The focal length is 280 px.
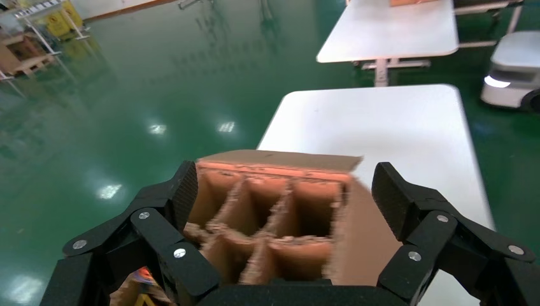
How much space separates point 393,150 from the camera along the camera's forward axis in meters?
0.741

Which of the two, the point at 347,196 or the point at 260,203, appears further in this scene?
the point at 260,203

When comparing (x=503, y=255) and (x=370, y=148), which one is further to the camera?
(x=370, y=148)

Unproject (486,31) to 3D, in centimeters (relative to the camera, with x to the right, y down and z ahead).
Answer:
(169.8, -98.0, 215.9)

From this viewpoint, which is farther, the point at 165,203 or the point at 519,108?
the point at 519,108

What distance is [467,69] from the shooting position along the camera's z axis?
1872 mm

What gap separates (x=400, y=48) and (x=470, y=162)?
704mm

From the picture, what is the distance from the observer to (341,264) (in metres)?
0.286

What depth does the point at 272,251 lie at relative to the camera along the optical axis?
344 mm

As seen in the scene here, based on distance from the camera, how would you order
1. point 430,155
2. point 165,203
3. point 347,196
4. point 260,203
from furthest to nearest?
point 430,155
point 260,203
point 347,196
point 165,203

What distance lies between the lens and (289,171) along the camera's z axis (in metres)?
0.401

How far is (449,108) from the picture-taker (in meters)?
0.806

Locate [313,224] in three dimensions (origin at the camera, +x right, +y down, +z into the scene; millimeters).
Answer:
(67, 105, 431)

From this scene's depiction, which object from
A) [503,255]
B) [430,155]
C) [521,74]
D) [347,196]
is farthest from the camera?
[521,74]

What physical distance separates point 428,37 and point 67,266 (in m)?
1.446

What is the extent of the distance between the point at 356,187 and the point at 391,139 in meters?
0.484

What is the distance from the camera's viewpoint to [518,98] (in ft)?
4.602

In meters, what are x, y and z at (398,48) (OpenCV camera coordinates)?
(0.546, -0.461, 1.174)

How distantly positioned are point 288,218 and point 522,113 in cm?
177.4

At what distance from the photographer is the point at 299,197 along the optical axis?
0.410 m

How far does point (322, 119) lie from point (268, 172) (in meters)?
0.536

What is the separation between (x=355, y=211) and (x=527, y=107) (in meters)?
1.637

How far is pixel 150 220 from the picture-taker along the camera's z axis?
0.101m
